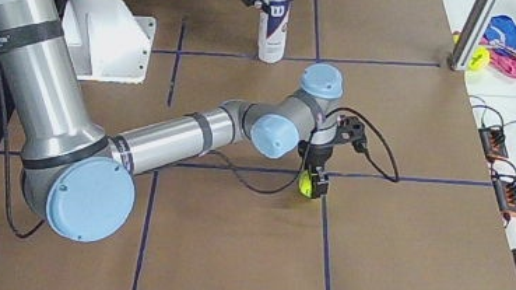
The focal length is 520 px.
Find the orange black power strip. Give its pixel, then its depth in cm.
(509, 196), 127.8 cm
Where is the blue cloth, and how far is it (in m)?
(502, 28), 1.685 m
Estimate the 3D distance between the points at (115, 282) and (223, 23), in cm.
87.0
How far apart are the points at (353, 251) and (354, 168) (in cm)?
22.7
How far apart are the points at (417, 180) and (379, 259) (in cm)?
24.4
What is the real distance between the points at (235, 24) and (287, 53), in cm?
20.5
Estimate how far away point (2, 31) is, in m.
0.606
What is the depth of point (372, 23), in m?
1.559
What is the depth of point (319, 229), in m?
1.149
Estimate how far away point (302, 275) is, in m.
1.085
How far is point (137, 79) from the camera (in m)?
1.408
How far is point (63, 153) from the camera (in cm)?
64.6
